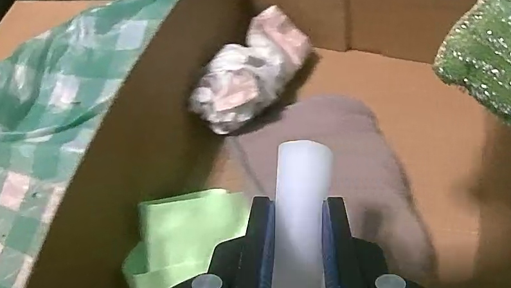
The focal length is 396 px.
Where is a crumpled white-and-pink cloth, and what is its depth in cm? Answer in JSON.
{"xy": [250, 76], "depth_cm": 26.9}
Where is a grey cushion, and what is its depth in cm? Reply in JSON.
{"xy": [361, 149], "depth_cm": 25.0}
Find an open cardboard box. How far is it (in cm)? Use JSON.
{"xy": [142, 83], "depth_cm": 22.2}
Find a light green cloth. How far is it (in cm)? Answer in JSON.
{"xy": [180, 238], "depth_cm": 23.2}
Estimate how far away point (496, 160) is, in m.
0.270
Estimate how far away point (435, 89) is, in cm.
31.7
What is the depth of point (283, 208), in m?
0.121
